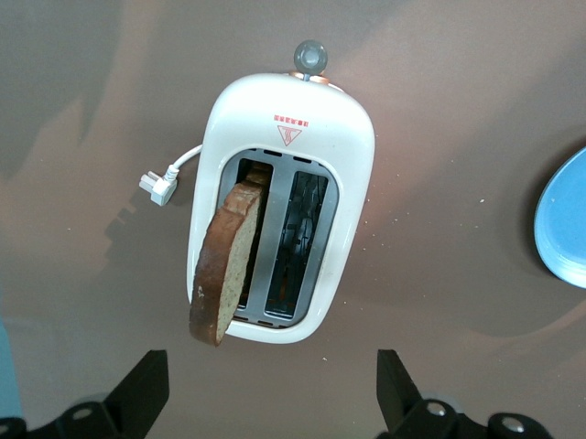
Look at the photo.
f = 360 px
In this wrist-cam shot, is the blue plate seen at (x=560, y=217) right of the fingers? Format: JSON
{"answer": true}
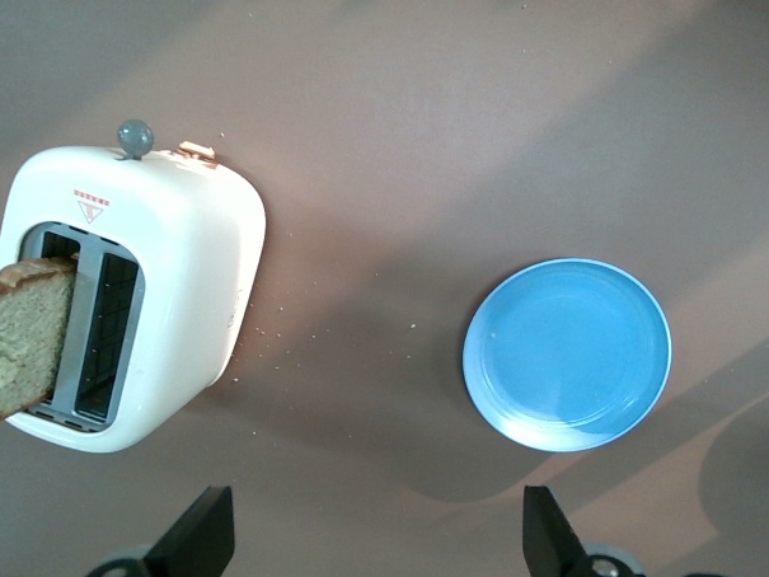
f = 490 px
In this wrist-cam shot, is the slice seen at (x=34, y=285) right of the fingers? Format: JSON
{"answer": false}
